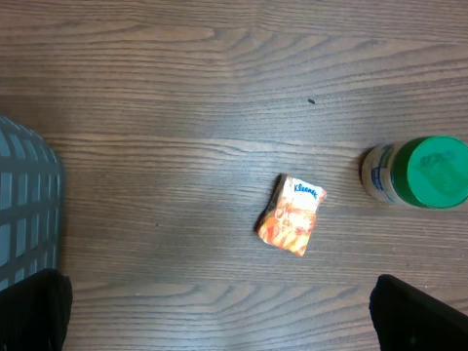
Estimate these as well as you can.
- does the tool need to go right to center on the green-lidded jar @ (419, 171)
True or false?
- true
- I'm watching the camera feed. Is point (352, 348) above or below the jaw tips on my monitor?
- below
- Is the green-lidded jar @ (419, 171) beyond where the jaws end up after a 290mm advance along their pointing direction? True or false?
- false
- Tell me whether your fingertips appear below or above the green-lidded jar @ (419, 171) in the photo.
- below
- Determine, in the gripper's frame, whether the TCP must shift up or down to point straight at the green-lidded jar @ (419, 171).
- down
